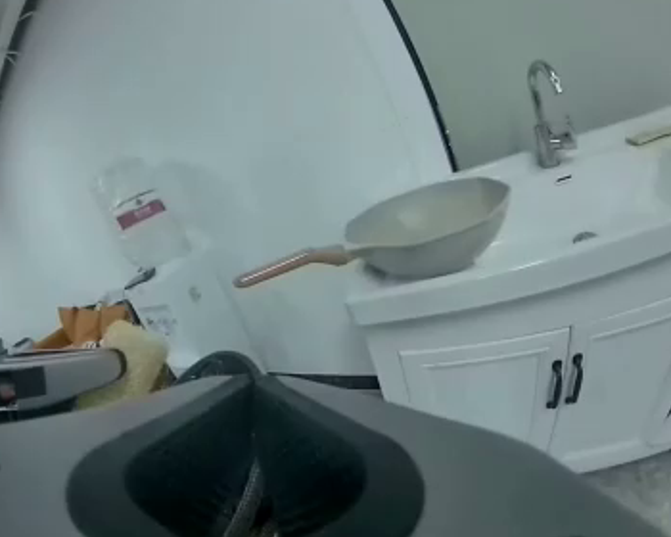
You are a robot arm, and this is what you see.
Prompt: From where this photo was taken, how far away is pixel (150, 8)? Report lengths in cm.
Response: 67.2 cm

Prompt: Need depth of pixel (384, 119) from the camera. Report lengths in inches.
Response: 30.3 in

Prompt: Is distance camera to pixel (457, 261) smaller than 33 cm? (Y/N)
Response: N

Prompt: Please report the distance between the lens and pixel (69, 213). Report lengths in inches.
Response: 49.5 in

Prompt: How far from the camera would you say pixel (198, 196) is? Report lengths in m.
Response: 1.009 m

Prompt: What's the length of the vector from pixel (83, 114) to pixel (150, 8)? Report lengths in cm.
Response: 65.1 cm

